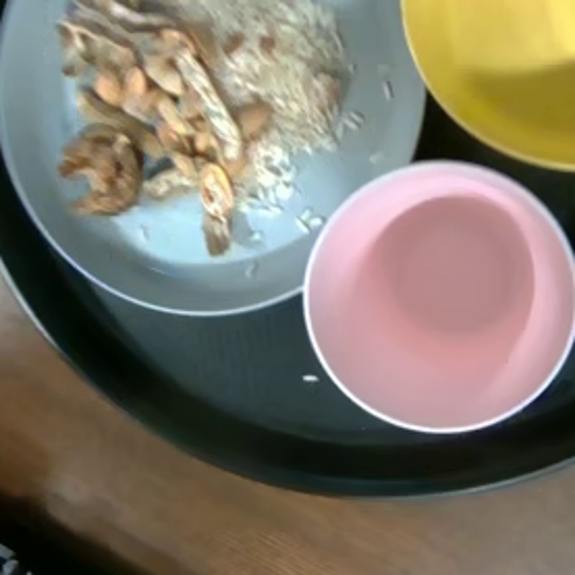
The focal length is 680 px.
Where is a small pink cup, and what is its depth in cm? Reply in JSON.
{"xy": [441, 283], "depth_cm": 26.8}
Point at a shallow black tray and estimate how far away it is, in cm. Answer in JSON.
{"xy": [200, 374], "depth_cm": 30.0}
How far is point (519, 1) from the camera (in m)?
0.25
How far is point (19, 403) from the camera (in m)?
0.33
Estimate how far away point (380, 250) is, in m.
0.26
